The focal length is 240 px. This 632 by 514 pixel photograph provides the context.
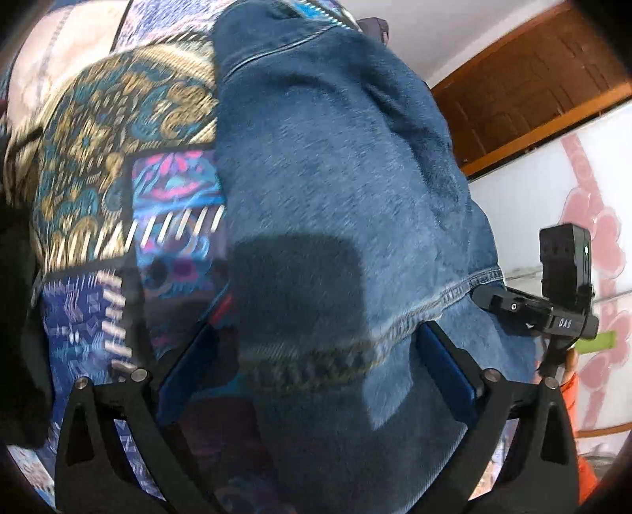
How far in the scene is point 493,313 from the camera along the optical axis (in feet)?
0.493

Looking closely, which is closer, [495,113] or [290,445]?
[290,445]

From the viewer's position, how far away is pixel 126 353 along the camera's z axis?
0.082 metres

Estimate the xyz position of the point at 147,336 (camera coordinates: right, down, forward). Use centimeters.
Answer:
(-8.1, 3.9, 9.1)

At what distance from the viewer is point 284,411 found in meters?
0.079

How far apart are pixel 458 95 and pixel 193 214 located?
2.050 meters

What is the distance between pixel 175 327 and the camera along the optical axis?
0.098 meters

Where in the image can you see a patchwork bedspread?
[119, 131]

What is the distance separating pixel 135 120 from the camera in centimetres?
9.6

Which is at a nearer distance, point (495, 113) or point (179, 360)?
point (179, 360)

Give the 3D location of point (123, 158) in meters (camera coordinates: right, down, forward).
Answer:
(-0.105, -0.053, 0.093)

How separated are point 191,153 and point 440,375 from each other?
0.159 m

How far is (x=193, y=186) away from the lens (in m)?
0.108

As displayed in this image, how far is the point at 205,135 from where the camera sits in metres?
0.114

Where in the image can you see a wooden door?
(525,79)

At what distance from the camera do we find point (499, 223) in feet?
2.922

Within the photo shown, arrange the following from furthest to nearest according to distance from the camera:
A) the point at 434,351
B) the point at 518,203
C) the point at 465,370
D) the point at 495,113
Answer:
the point at 495,113 > the point at 518,203 > the point at 434,351 > the point at 465,370

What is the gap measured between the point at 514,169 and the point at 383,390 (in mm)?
1173

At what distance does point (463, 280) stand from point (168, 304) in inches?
7.04
